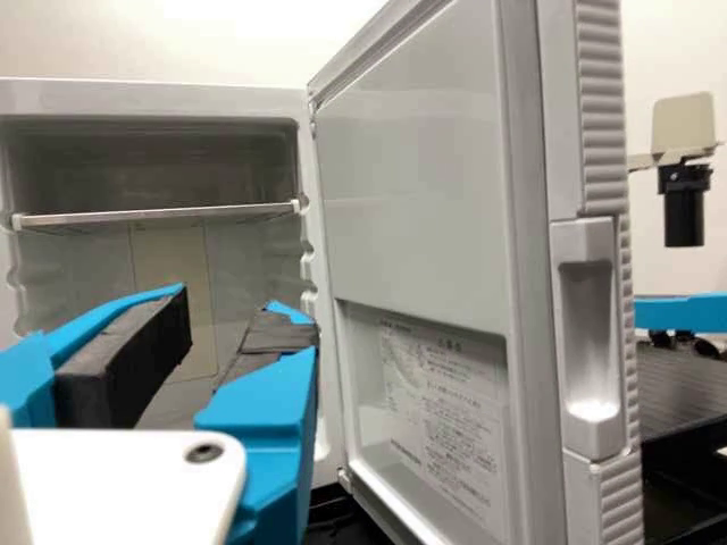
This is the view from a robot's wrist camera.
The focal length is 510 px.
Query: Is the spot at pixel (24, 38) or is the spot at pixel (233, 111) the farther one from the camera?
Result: the spot at pixel (24, 38)
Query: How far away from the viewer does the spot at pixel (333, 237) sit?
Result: about 48.2 cm
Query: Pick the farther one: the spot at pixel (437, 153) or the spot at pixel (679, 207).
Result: the spot at pixel (679, 207)
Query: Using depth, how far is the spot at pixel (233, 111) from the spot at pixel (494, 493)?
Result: about 37.0 cm
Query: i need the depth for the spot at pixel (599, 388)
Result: about 21.5 cm
